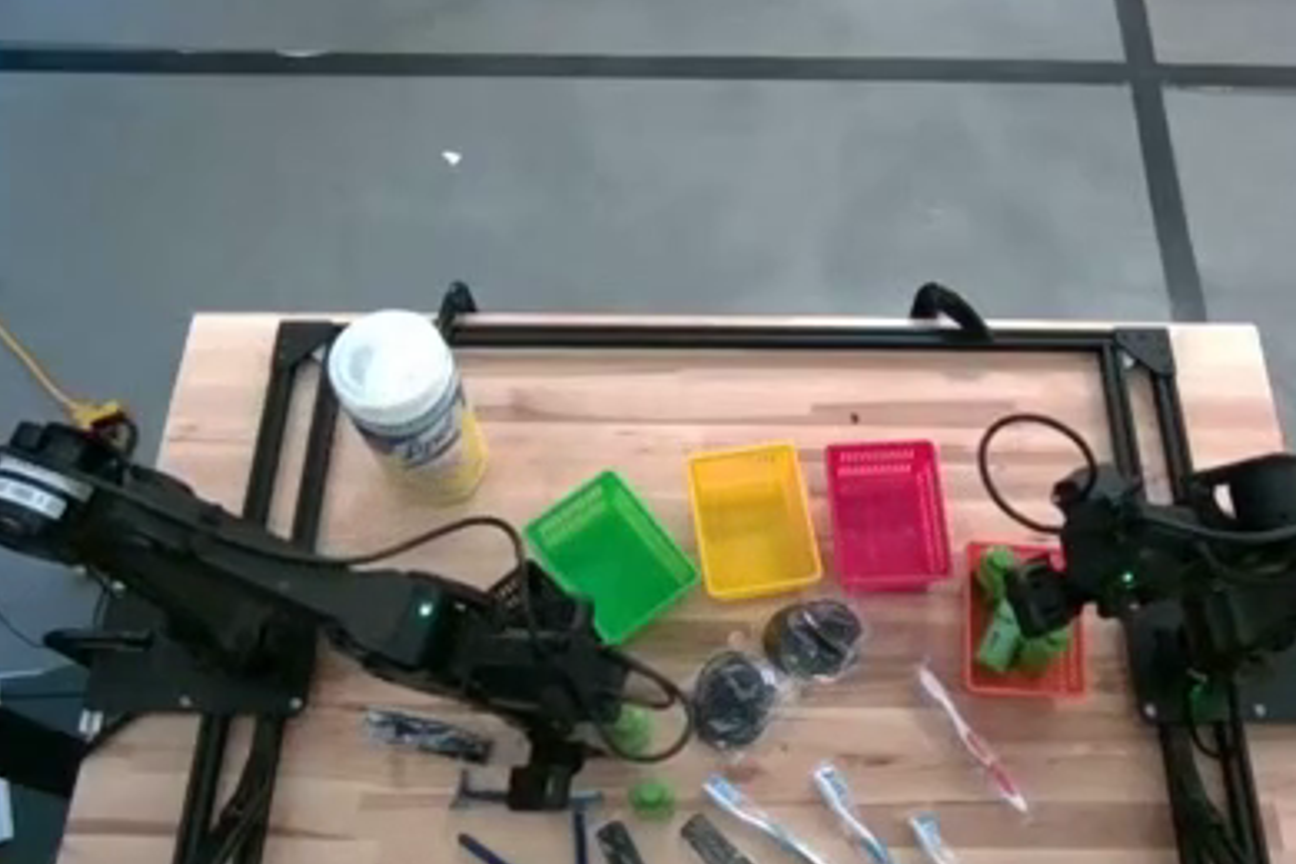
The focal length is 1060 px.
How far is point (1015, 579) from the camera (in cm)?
80.0
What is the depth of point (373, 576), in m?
0.74
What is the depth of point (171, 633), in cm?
89.0
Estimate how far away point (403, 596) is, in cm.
74.4
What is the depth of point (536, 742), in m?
0.87
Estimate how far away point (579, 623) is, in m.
0.90
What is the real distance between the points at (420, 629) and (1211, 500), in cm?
55.0
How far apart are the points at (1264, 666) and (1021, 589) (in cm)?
31.1
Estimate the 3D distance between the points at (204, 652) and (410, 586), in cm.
27.0
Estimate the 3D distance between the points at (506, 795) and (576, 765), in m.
0.06
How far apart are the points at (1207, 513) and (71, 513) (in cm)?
75.2
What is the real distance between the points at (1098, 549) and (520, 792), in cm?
47.7
